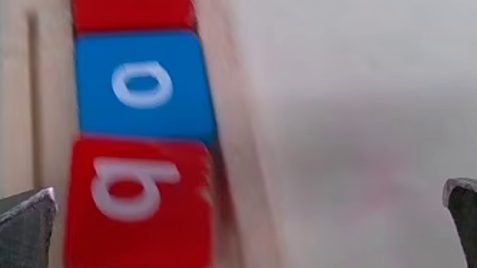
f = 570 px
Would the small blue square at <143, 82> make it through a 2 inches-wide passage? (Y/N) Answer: Y.
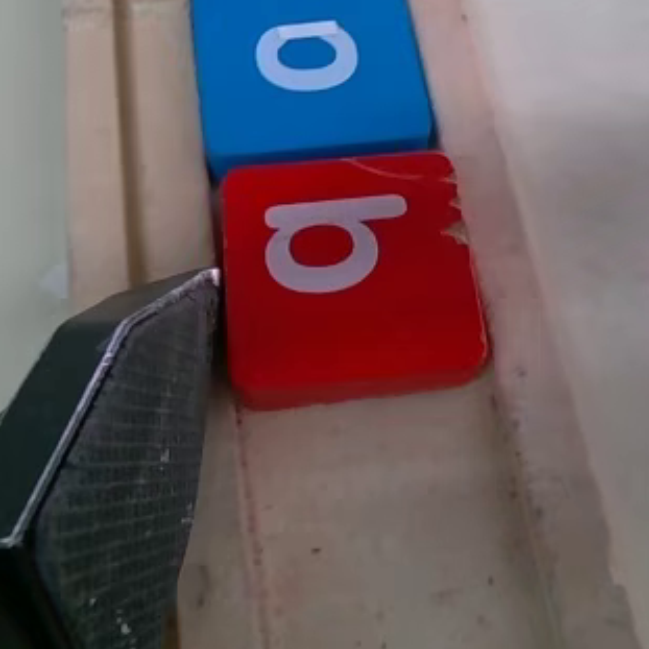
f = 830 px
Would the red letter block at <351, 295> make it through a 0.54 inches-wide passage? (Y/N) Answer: N.
